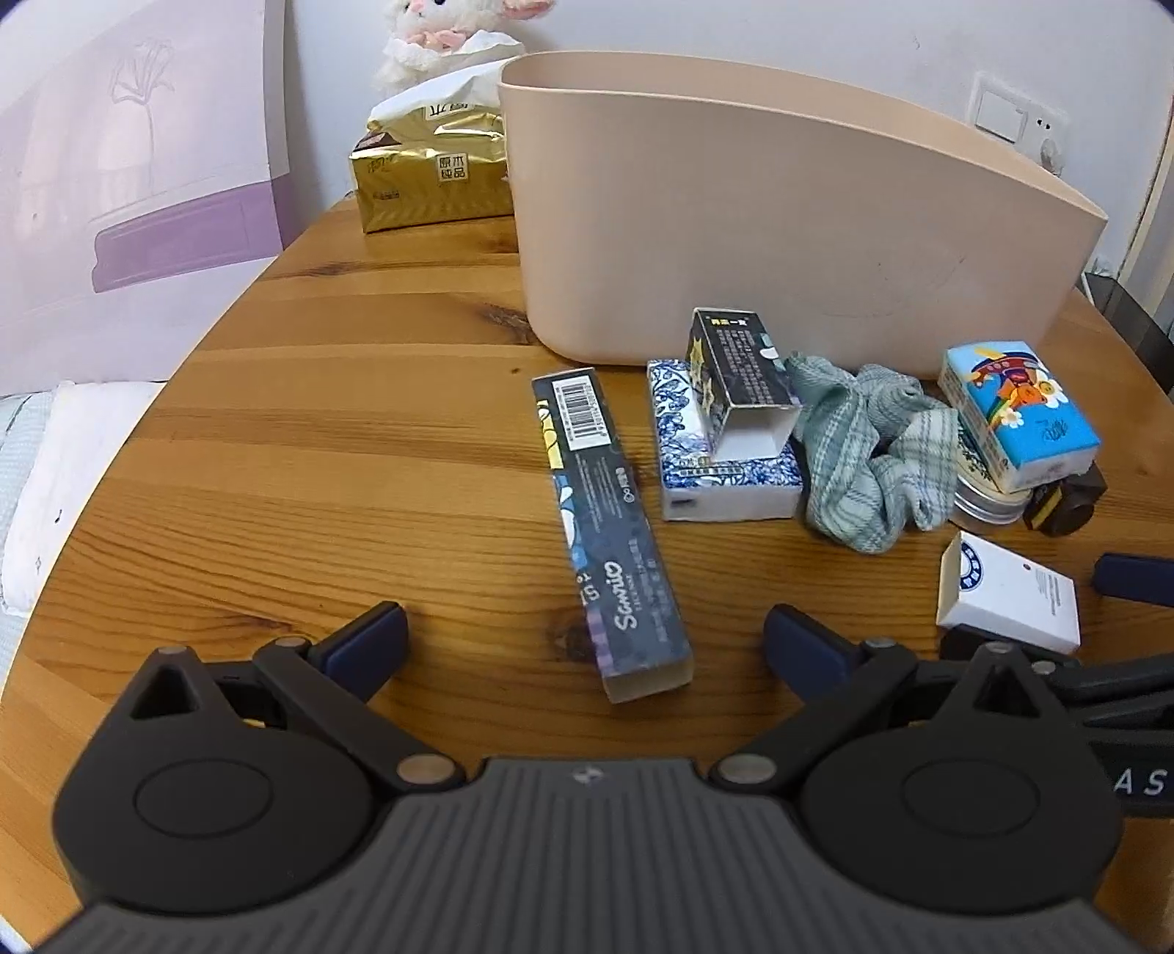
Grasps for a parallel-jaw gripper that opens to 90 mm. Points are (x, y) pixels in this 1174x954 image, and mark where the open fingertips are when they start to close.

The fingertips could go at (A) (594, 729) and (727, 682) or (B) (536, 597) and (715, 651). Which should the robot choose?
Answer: B

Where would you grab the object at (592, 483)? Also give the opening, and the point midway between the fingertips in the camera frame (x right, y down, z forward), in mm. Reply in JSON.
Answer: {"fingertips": [[532, 566], [666, 528]], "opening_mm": 45, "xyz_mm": [4, 22, 170]}

